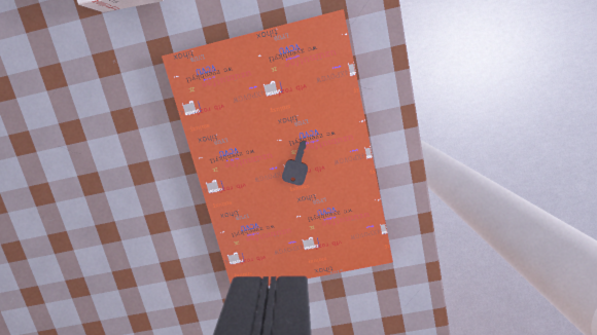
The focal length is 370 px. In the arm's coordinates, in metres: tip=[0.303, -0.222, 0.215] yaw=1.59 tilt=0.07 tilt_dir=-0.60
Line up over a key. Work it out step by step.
Key: at (295, 168)
Going straight down, the gripper lands at: (294, 163)
Error right in the image ≈ 0.002 m
Error up in the image ≈ -0.004 m
Image right, in the arm's axes = (cos(yaw), sin(yaw)) = (cos(1.59), sin(1.59)) = (-0.019, 1.000)
Image up, in the arm's axes = (-sin(yaw), cos(yaw)) = (-1.000, -0.019)
Move = error right * image right + error up * image up = 0.002 * (-0.019, 1.000) + (-0.004) * (-1.000, -0.019) = (0.004, 0.002) m
Goal = tip + move = (0.303, -0.222) + (0.004, 0.002) = (0.307, -0.220) m
Length of the move = sqrt(0.004^2 + 0.002^2) = 0.004 m
Lined up before the move (within 0.02 m)? 0.004 < 0.02, so yes
